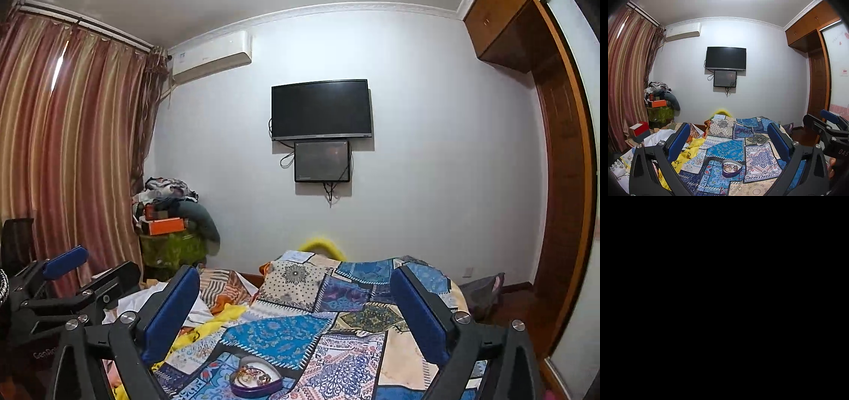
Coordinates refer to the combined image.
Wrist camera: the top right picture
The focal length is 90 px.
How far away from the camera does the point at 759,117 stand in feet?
3.582

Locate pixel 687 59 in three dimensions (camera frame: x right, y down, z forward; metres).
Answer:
(-0.821, -0.758, 1.618)

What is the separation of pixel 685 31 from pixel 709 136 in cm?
197.5

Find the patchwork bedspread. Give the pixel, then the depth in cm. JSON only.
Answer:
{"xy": [727, 150], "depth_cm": 49.2}

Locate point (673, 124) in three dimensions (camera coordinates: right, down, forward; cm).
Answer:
(-78.0, 37.8, 108.5)

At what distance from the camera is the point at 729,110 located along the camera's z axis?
5.699ft

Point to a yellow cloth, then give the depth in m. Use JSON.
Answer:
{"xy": [692, 150], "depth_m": 0.512}

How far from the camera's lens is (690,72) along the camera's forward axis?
1.645 m

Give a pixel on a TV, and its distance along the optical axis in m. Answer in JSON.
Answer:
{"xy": [726, 58], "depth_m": 1.568}

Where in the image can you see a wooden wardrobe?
[819,75]

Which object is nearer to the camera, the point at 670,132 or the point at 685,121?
the point at 670,132

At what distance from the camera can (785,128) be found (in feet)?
5.025

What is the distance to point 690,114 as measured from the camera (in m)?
1.727

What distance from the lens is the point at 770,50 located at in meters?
1.627

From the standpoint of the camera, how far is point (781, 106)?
5.734 feet

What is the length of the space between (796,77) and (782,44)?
83.3 centimetres

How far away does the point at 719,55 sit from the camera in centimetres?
156.0

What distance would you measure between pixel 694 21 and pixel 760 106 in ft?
7.868

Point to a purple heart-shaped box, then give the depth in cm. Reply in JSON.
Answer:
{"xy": [731, 168], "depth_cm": 33.1}

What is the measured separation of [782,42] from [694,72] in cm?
208.4

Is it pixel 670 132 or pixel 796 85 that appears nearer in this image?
pixel 670 132

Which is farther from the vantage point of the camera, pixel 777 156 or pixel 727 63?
pixel 727 63
